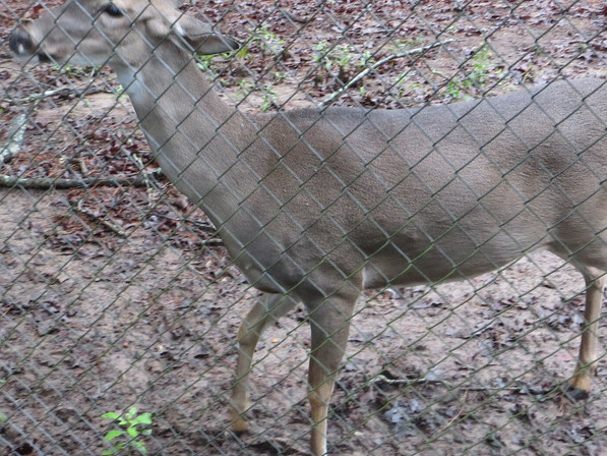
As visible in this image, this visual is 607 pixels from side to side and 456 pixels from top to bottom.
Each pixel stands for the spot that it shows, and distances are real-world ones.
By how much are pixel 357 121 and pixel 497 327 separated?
1460 millimetres

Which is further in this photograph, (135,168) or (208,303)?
(135,168)

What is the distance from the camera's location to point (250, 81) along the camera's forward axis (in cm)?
668

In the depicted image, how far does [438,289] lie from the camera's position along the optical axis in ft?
16.1

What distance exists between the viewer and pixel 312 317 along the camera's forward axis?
366 centimetres

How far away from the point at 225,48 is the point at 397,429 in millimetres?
1782

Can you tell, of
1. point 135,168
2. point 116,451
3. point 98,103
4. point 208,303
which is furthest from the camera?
point 98,103

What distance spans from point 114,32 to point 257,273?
1.14 m

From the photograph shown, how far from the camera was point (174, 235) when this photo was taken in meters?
5.34

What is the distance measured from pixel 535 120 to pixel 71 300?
256 cm

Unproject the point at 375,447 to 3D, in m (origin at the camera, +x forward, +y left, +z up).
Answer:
(3.86, -0.31, -0.93)

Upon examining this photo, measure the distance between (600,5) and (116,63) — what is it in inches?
254

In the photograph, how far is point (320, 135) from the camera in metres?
3.81

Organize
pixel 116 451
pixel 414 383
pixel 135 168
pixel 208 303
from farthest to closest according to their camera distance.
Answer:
pixel 135 168, pixel 208 303, pixel 414 383, pixel 116 451

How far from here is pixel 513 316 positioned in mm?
4706

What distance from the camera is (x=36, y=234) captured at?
214 inches

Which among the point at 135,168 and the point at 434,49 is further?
the point at 434,49

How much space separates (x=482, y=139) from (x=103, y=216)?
2.61m

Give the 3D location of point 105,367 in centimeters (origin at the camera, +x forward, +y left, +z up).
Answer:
(432, 95, -67)

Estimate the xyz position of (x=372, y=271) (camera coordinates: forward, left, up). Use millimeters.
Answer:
(3831, -292, -182)

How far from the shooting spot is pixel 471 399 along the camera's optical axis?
162 inches

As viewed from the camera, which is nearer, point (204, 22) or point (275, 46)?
point (204, 22)

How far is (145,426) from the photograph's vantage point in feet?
13.0
